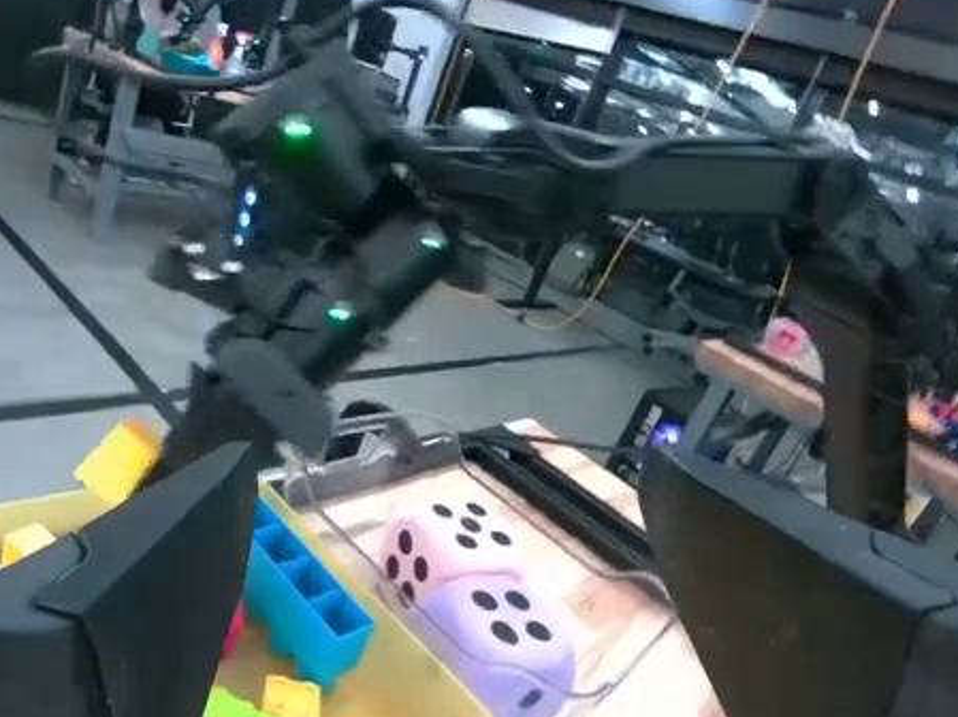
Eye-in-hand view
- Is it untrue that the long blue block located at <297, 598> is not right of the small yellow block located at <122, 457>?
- Yes
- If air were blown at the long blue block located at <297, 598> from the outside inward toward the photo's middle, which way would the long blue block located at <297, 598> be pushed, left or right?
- Right
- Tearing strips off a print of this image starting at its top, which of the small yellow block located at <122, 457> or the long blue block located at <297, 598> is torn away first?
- The small yellow block
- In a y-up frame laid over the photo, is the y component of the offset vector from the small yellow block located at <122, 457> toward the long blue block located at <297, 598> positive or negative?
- Negative
